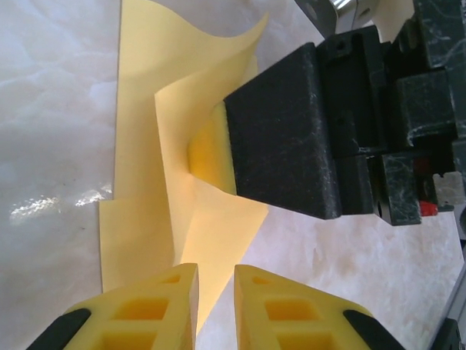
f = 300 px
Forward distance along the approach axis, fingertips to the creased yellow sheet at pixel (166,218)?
0.049 m.
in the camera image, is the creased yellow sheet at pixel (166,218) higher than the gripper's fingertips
Yes.
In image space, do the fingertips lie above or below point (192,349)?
Above.
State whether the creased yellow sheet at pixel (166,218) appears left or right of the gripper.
Left.
